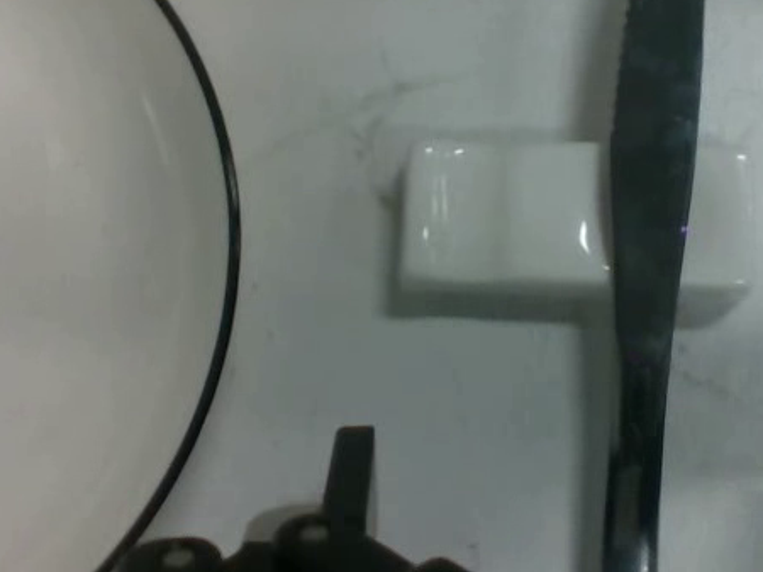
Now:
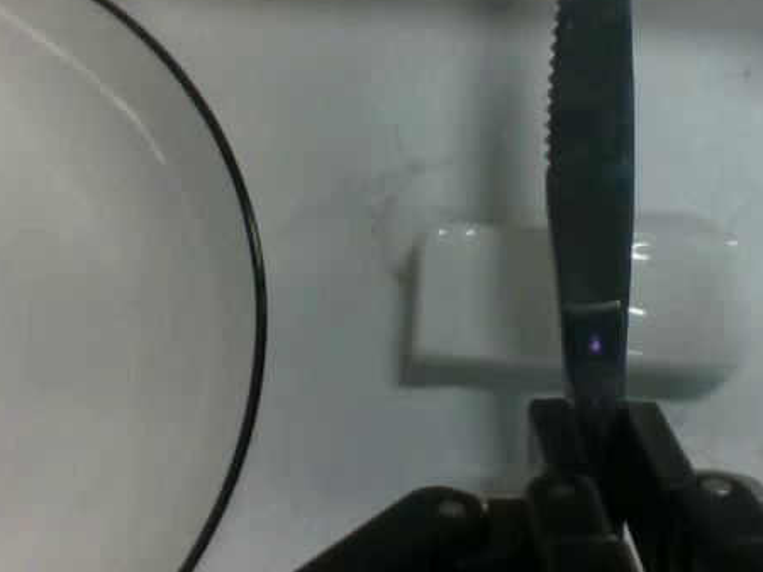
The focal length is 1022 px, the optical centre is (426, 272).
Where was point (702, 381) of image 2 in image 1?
[713, 306]
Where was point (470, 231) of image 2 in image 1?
[460, 150]
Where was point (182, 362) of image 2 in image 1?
[157, 294]
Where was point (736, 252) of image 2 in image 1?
[746, 167]
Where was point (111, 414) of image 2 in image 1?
[83, 350]
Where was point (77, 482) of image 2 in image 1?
[47, 422]
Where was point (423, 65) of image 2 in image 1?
out of view
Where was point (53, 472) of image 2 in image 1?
[22, 411]
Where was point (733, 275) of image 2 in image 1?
[742, 190]
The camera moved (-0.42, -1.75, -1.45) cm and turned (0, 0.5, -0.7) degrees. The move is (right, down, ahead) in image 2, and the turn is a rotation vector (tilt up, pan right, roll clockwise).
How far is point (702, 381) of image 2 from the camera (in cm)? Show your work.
In image 1: (713, 306)
Lens distortion: small
Corrected for the turn = (713, 306) rotated by (0, -0.5, 0.7) degrees = (703, 309)
Parallax in y = 309 - 381 = -72 px
Pixels from centre = 309 - 272 = 37 px
Depth = (focal length × move down - pixels from centre × move ahead) / parallax = (1022 × (-1.75) - 37 × (-1.45)) / (-72) = (-1788.5 - (-53.65)) / (-72) = -1734.85 / (-72) = 24.1 cm
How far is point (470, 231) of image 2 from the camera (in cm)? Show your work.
In image 1: (460, 150)
Lens distortion: small
Corrected for the turn = (460, 150) rotated by (0, -0.5, 0.7) degrees = (453, 150)
Parallax in y = 150 - 231 = -81 px
Pixels from centre = 150 - 272 = -122 px
Depth = (focal length × move down - pixels from centre × move ahead) / parallax = (1022 × (-1.75) - (-122) × (-1.45)) / (-81) = (-1788.5 - 176.9) / (-81) = -1965.4 / (-81) = 24.3 cm
